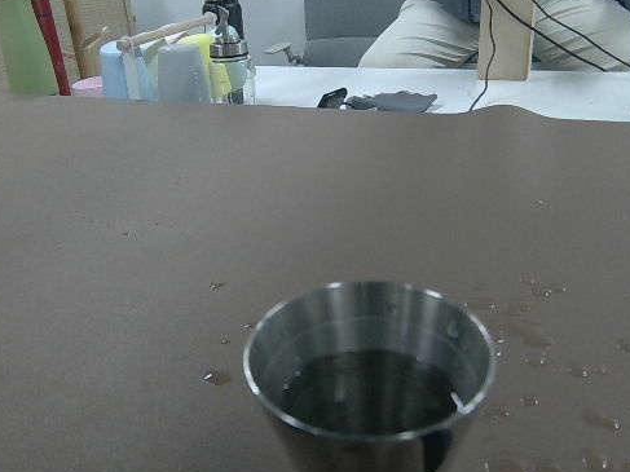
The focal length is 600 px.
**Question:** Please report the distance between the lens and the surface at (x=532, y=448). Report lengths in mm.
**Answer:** 241 mm

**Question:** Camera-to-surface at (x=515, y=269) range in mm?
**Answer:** 360 mm

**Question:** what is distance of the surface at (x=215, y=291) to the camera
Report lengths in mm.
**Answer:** 354 mm

